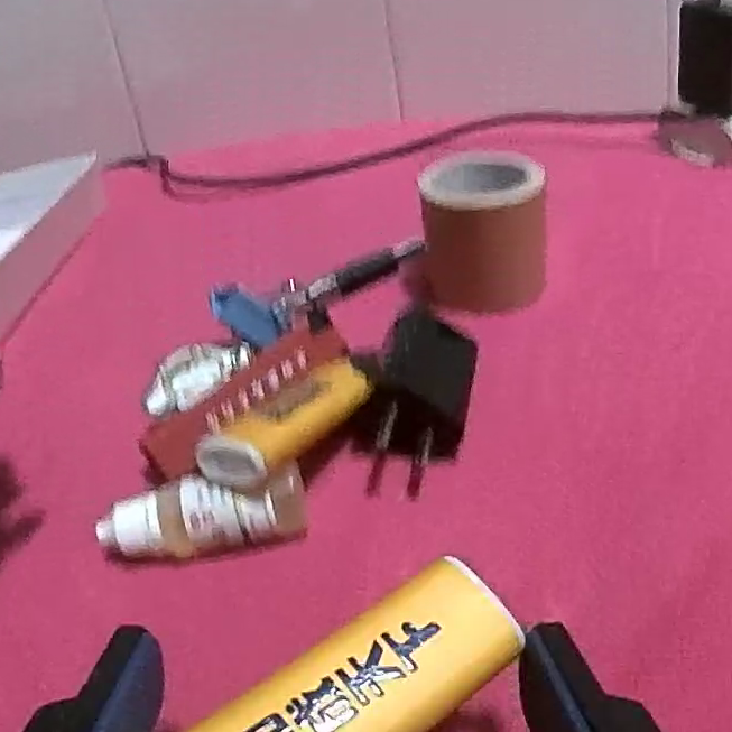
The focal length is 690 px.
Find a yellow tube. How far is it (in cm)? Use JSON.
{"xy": [335, 709], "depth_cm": 10.4}
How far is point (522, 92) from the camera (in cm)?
42.1
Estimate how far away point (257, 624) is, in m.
0.18
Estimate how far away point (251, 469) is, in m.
0.18
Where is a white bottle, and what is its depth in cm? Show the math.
Position in the image: (194, 519)
Endpoints: (194, 475), (206, 555)
Span in the image = √((206 − 194)² + (555 − 475)²) = 81 px
Real span ≈ 2.3 cm
Depth = focal length × real span / span in the image = 690 × 2.3 / 81 = 19.6 cm
